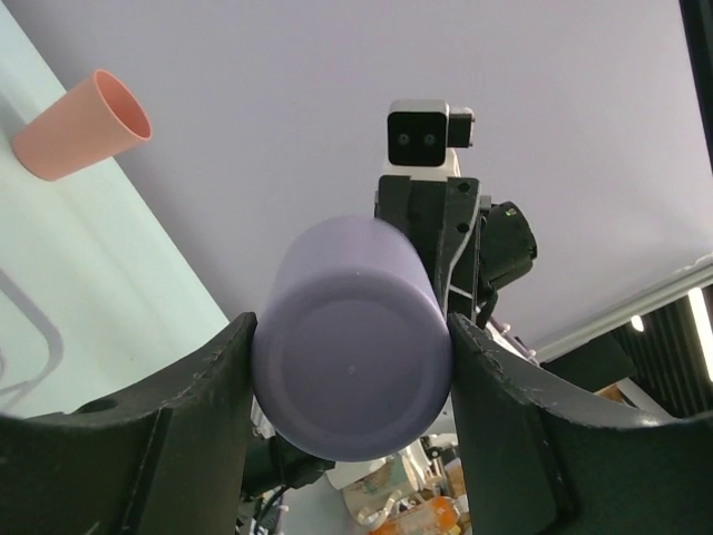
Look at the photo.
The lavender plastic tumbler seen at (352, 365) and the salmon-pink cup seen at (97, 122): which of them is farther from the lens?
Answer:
Of the lavender plastic tumbler seen at (352, 365) and the salmon-pink cup seen at (97, 122), the more distant from the viewpoint is the salmon-pink cup.
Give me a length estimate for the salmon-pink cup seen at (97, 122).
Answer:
The physical length of the salmon-pink cup seen at (97, 122) comes to roughly 14.4cm.
